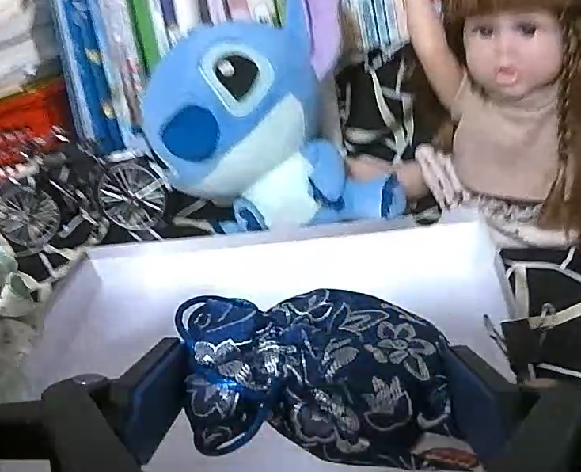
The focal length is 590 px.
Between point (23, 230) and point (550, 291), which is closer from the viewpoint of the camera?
point (550, 291)

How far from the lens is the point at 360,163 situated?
45.1cm

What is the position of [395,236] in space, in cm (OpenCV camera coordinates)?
(7.2, 0.0, 40.3)

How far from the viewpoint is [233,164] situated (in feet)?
1.35

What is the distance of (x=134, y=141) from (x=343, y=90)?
192 millimetres

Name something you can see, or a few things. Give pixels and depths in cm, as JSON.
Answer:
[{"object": "navy floral pouch", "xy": [322, 379], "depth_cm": 14.4}]

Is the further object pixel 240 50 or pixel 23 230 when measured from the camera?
pixel 23 230

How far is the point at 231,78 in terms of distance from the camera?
0.39 metres

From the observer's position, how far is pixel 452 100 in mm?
397

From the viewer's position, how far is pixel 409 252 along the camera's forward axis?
0.40m

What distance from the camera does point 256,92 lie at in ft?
1.28

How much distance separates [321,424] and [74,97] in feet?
1.61

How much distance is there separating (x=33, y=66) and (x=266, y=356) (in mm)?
455

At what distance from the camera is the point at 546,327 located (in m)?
0.33

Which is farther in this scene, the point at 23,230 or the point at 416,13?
the point at 23,230

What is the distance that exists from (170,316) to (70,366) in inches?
3.12

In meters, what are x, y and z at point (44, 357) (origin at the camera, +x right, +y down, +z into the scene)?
(-0.166, 0.083, 0.369)

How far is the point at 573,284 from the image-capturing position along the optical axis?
0.36 meters
